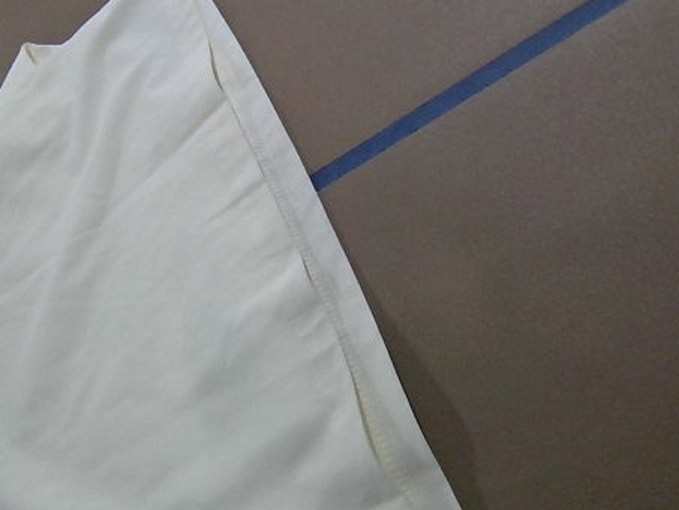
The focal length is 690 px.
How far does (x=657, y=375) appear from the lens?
25.7 cm

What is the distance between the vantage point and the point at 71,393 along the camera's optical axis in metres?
0.377

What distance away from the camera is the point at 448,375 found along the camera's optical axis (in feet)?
0.956

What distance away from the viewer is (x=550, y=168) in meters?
0.290

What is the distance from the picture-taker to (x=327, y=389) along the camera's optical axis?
311mm

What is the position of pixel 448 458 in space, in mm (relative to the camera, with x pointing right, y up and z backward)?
(44, -82, -284)

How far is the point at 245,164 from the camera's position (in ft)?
1.179

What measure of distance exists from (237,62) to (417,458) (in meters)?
0.230

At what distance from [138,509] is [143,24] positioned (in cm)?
28.0

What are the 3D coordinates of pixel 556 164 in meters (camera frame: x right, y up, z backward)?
(0.090, 0.037, -0.289)

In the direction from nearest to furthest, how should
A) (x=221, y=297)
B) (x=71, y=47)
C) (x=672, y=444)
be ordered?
(x=672, y=444)
(x=221, y=297)
(x=71, y=47)

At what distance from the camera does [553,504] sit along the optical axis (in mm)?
263

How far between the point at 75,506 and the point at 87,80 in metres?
0.254

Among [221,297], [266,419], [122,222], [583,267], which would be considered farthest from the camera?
[122,222]

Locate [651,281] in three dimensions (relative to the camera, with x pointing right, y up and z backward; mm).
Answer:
(117, -10, -265)

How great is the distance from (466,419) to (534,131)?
0.124 meters

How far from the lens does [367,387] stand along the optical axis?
30.3 cm

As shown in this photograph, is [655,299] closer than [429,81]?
Yes

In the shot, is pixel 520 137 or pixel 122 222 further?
pixel 122 222

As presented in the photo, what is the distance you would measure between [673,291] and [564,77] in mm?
99

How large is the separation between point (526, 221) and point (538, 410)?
0.250 feet

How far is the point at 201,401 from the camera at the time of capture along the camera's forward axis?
0.340 m

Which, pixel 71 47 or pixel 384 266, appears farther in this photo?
pixel 71 47
